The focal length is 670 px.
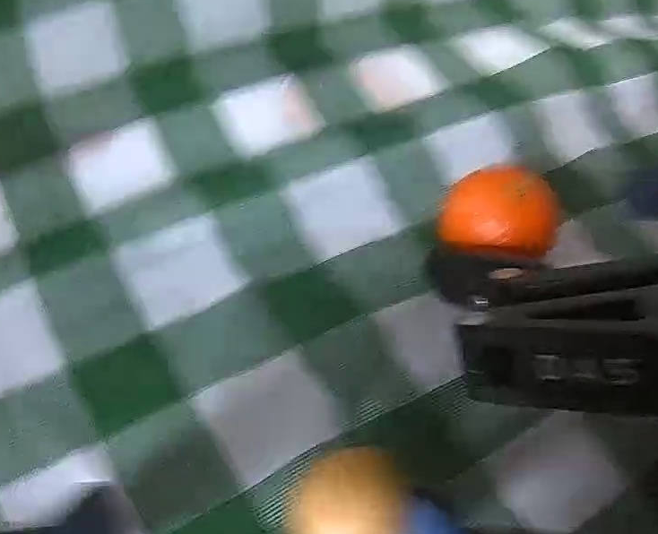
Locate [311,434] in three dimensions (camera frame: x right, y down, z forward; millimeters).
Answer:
(-4, 42, 165)

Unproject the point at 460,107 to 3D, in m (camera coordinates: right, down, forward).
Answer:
(0.053, -0.065, 0.262)

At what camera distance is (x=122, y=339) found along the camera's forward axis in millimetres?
180

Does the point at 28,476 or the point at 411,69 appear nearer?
the point at 28,476

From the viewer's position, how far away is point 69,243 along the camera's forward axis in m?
0.202

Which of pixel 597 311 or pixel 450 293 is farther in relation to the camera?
pixel 450 293

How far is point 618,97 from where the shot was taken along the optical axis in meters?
0.286

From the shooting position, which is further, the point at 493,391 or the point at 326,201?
the point at 326,201

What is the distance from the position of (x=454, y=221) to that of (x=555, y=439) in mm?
73

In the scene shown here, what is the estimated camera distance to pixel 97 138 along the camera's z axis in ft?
0.757

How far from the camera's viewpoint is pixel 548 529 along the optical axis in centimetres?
14.9

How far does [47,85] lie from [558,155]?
0.198 meters

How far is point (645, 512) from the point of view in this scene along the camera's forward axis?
6.04 inches

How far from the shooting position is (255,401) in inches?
6.70

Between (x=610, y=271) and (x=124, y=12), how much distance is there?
19.2cm

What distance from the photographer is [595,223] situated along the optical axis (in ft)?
0.758

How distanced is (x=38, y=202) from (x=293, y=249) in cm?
8.9

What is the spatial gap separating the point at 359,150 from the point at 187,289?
85mm

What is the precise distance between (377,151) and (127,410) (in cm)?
13.0

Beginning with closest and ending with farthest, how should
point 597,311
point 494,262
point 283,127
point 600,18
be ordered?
point 597,311 < point 494,262 < point 283,127 < point 600,18

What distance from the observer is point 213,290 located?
7.65 inches

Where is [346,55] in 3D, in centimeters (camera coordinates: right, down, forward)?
(0.8, -9.0, 27.4)

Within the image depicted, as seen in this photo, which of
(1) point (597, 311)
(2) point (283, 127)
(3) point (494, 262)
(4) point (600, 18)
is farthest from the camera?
(4) point (600, 18)
